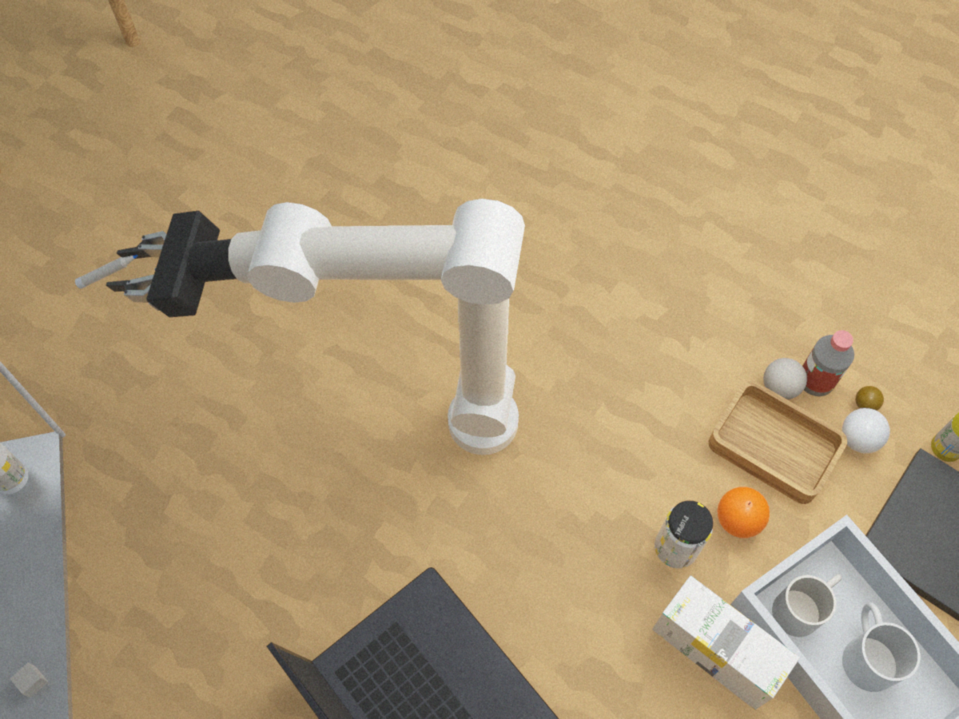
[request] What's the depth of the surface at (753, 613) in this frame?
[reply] The depth is 4.7 ft.
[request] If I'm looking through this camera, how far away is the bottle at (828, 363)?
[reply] 5.2 ft.
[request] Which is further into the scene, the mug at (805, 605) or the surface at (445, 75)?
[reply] The more distant is the surface at (445, 75).
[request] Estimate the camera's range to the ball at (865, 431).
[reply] Roughly 5.1 ft from the viewpoint.
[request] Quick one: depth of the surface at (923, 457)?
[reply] Its depth is about 5.2 ft.
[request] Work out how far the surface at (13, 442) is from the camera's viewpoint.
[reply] The surface at (13, 442) sits about 5.3 ft away.
